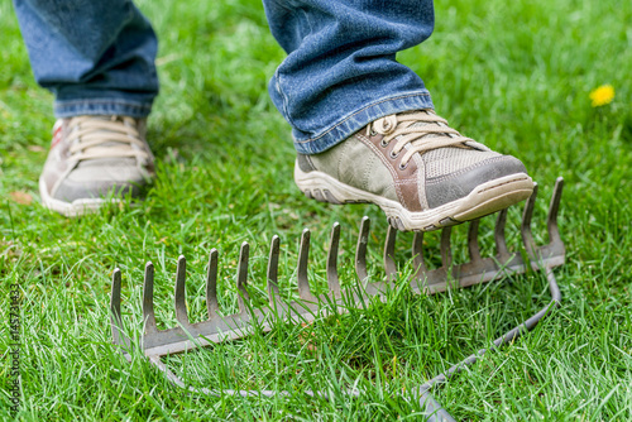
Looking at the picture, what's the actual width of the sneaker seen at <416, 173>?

12.7 centimeters

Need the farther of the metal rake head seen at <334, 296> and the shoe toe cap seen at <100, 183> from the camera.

The more distant is the shoe toe cap.

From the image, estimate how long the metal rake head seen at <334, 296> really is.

I'd put the metal rake head seen at <334, 296> at 48.2 centimeters.

